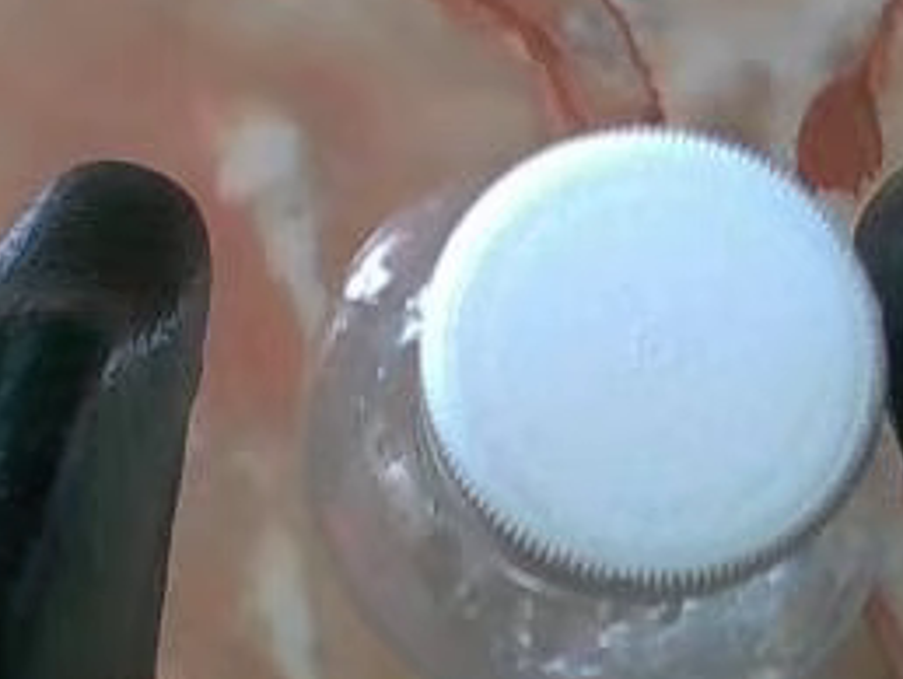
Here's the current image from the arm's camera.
[request] Looking at the white cap, how wide is it, in centimeters? Format: JSON
[reply] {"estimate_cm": 2.6}
[request] Depth reading at the white cap, in centimeters? Format: JSON
[reply] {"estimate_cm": 8.3}
